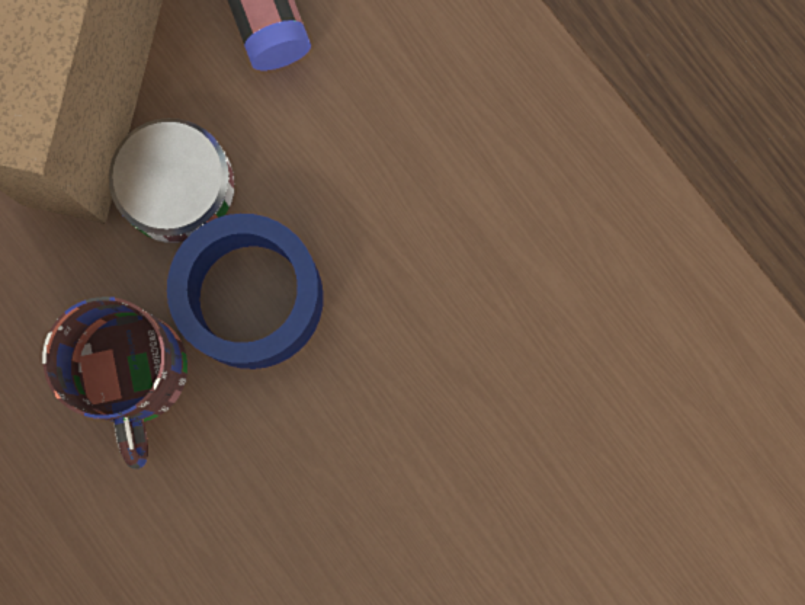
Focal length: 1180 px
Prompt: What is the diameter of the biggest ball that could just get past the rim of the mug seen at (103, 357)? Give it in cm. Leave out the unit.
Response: 7.6

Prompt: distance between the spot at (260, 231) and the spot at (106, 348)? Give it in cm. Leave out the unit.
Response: 14.6

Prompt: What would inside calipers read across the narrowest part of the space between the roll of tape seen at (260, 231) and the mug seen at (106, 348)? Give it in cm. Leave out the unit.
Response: 0.8

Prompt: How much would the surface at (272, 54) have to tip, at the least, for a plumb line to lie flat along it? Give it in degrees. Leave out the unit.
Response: 1

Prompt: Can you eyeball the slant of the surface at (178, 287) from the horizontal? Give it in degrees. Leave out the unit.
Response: 0

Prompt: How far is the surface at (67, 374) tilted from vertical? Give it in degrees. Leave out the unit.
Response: 0

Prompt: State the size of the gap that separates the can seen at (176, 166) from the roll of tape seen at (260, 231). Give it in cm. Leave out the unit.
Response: 0.5

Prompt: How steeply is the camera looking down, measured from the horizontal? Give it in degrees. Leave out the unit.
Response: 82

